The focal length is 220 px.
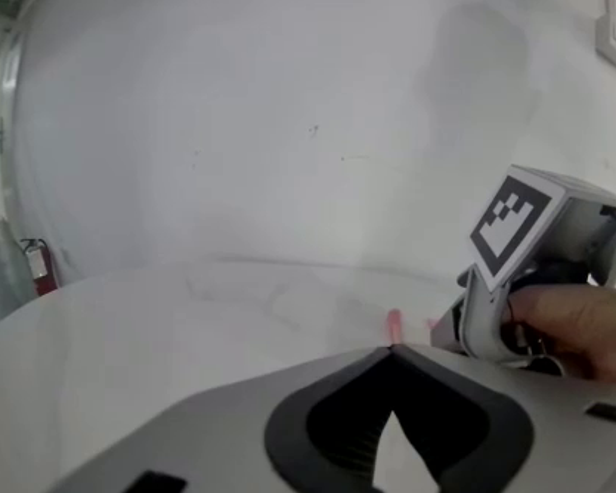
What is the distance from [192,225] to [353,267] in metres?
0.317

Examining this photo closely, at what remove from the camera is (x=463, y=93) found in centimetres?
24.0

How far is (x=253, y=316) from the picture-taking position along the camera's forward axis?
9.72 inches

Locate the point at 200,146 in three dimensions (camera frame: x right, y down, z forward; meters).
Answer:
(-0.200, -0.173, 0.382)

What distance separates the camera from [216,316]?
0.240m

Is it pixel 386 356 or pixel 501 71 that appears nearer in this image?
pixel 386 356

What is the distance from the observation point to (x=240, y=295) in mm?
276

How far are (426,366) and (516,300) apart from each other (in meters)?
0.072

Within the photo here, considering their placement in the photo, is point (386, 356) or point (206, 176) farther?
point (206, 176)

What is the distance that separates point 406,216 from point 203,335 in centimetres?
32.4

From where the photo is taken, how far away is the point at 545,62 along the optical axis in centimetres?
15.7

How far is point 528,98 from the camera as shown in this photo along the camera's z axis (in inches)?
7.79

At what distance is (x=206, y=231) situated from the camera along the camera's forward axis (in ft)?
1.411

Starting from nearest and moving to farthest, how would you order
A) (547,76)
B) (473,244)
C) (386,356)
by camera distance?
(386,356)
(473,244)
(547,76)

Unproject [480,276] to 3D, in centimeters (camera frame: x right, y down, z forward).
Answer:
(9.6, 1.8, 10.0)

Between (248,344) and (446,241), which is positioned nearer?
(248,344)

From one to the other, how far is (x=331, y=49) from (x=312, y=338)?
0.399m

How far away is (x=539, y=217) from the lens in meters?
0.064

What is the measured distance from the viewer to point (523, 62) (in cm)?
17.6

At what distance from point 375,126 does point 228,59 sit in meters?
0.280

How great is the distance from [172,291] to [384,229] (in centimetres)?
31.7

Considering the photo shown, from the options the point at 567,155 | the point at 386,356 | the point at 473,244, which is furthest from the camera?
the point at 567,155

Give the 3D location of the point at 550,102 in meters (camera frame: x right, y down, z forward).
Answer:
(0.376, -0.247, 0.181)
